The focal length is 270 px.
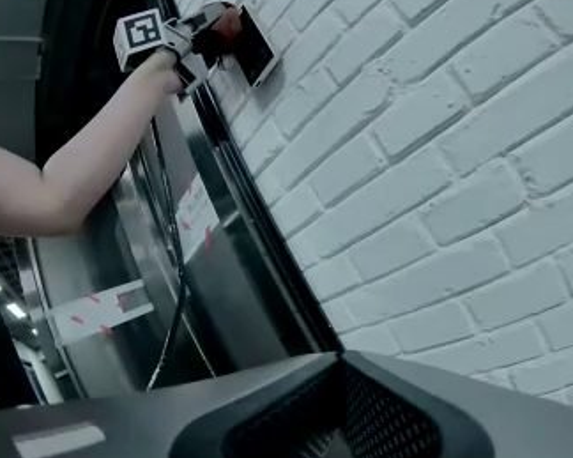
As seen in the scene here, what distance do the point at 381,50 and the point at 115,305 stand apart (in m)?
2.188

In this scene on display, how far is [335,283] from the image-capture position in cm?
41.7

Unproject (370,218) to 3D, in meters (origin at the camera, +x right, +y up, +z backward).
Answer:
(0.113, 0.014, -0.350)

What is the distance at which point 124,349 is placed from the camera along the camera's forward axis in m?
1.727

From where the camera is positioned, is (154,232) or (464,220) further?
(154,232)

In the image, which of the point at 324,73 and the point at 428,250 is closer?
the point at 428,250

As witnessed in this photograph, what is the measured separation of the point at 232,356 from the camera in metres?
1.171

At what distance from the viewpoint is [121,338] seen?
1.745 metres

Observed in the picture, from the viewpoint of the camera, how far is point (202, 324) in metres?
1.201

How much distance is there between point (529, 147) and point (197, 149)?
1.823ft

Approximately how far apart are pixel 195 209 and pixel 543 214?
1.090m

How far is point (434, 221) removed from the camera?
290 millimetres

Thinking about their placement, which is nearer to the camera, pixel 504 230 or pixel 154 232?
pixel 504 230

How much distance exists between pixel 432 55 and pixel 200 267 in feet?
3.691

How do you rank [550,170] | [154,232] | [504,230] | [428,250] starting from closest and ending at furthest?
[550,170] < [504,230] < [428,250] < [154,232]

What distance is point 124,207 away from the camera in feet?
7.237

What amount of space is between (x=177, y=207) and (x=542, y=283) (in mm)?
1271

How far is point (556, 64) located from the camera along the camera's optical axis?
0.515ft

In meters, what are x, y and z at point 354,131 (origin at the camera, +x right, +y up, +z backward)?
(0.089, 0.133, -0.340)

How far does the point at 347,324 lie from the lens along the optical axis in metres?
0.417

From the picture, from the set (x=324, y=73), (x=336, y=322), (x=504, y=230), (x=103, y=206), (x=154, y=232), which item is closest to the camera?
(x=504, y=230)

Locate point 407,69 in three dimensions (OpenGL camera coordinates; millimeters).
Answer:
(139, 196, -271)

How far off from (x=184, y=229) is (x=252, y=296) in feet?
1.621
